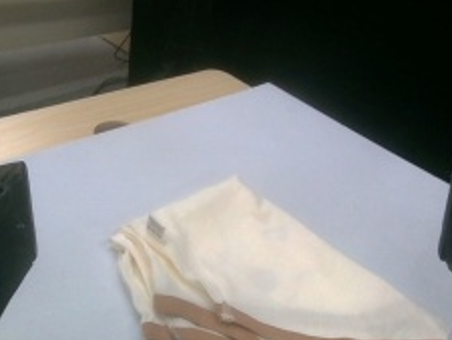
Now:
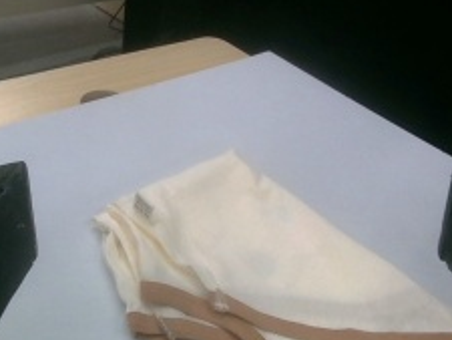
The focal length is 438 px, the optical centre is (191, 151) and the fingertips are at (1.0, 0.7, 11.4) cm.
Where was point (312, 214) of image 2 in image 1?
[310, 234]
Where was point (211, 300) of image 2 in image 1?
[218, 312]
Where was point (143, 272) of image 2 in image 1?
[156, 287]
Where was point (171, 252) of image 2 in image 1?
[181, 269]
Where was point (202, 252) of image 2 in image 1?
[209, 268]
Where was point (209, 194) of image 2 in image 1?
[215, 216]
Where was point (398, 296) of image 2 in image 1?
[389, 308]
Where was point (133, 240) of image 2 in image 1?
[146, 258]
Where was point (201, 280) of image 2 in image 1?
[209, 294]
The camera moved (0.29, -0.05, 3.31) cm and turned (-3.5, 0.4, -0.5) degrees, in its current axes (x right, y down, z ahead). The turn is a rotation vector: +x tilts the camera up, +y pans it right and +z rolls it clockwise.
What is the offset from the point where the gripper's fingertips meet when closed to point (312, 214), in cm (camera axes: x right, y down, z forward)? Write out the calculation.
In image 1: (310, 234)
Lens distortion: small
With the camera's turn undone = (310, 234) rotated by (3.5, -0.4, 0.5) degrees = (305, 207)
Parallax in x = 305 - 312 = -7 px, too small to triangulate
Depth by eye ≈ 33.4 cm
Right of the camera = (x - centre x) × depth / focal length = (312 - 191) × 33.4 / 438 = 9.2 cm
Down from the camera = (y - centre y) × depth / focal length = (214 - 151) × 33.4 / 438 = 4.8 cm
From the fingertips = (right, down, depth) - fingertips = (9.2, 4.8, 33.4) - (1.0, 0.7, 11.4) = (8.2, 4.1, 22.0) cm
Between the fingers? no
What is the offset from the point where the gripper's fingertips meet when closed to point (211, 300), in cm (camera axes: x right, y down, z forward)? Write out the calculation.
In image 1: (218, 312)
Lens distortion: small
With the camera's turn undone = (218, 312) rotated by (3.5, -0.4, 0.5) degrees = (213, 282)
Parallax in y = 282 - 300 = -18 px
Pixels from centre = 282 - 151 = 131 px
Depth = (focal length × move down - pixels from centre × move ahead) / parallax = (438 × (-0.05) - 131 × 3.31) / (-18) = (-21.9 - 433.61) / (-18) = -455.51 / (-18) = 25.3 cm
Right of the camera = (x - centre x) × depth / focal length = (211 - 191) × 25.3 / 438 = 1.2 cm
Down from the camera = (y - centre y) × depth / focal length = (300 - 151) × 25.3 / 438 = 8.6 cm
From the fingertips = (right, down, depth) - fingertips = (1.2, 8.6, 25.3) - (1.0, 0.7, 11.4) = (0.2, 7.9, 13.9) cm
Between the fingers? no
